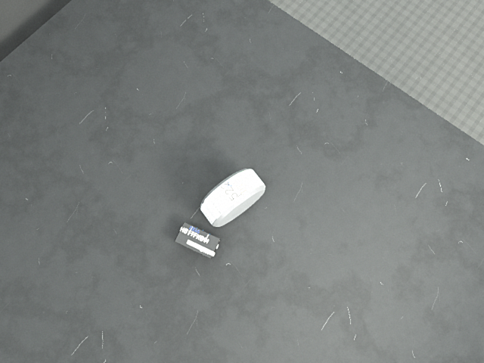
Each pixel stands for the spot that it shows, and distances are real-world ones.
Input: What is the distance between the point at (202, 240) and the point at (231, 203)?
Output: approximately 8.3cm
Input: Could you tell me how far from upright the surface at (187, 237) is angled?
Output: approximately 90 degrees
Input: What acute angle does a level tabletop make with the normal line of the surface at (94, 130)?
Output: approximately 90 degrees
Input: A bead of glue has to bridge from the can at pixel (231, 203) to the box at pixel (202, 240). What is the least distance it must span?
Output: approximately 1.3cm
